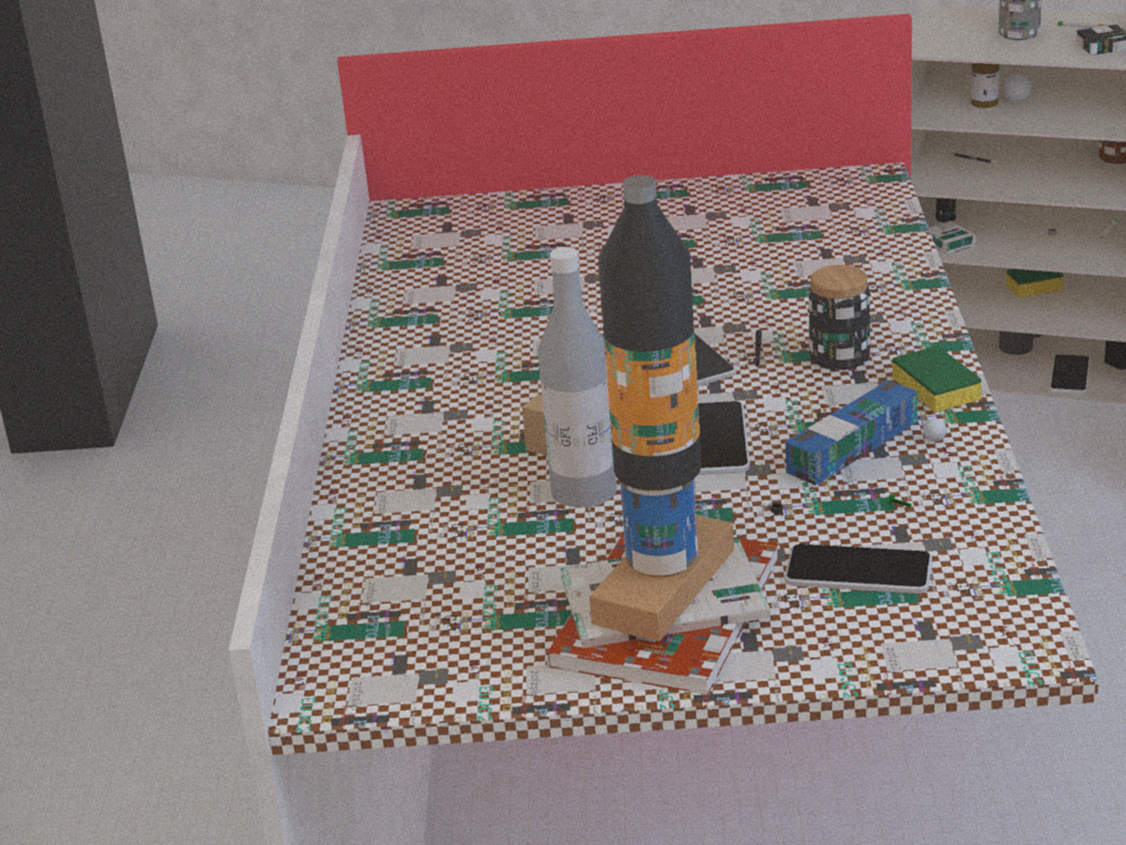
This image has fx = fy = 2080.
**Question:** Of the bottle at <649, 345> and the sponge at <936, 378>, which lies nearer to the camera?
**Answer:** The bottle.

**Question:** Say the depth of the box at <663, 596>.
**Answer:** 6.8 feet.

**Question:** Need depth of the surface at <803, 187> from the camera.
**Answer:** 10.1 feet.

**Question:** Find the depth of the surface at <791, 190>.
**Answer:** 10.1 feet.

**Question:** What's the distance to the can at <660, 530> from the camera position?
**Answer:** 6.8 feet.

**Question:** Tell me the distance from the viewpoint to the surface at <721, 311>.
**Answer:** 9.0 feet.

